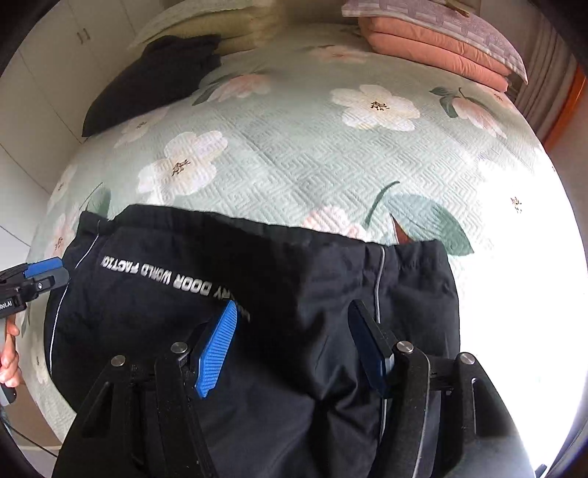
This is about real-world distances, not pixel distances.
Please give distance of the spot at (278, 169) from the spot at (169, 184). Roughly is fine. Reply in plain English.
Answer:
The actual distance between the spot at (278, 169) and the spot at (169, 184) is close to 7 in.
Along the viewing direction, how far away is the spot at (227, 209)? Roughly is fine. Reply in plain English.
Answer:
From where the picture was taken, the spot at (227, 209) is about 11 in away.
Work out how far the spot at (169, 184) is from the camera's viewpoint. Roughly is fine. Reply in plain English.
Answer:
The z-distance from the camera to the spot at (169, 184) is 13 in.
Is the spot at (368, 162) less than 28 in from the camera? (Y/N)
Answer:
Y
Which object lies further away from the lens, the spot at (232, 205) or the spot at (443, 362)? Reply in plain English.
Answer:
Seen from the camera, of the spot at (232, 205) and the spot at (443, 362) the further one is the spot at (232, 205).
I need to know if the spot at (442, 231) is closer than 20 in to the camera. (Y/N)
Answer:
Y
